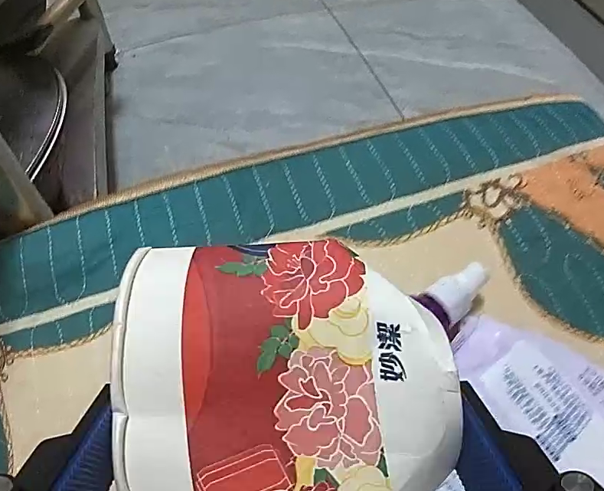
- Camera distance of the spot at pixel (584,379) (cm)? Leave out the unit.
= 17.8
- Can you see whether the spot at pixel (399,239) or the spot at pixel (600,453) is farther from the camera?
= spot at pixel (399,239)
- which is deeper the spot at pixel (119,143) or the spot at pixel (325,188)
= spot at pixel (119,143)
- What depth does the camera see the spot at pixel (13,270) at (cm)? Leave out the unit.
= 23.9
- Depth to the spot at pixel (238,434), please. Report lengths in cm. Leave out the unit.
= 9.3
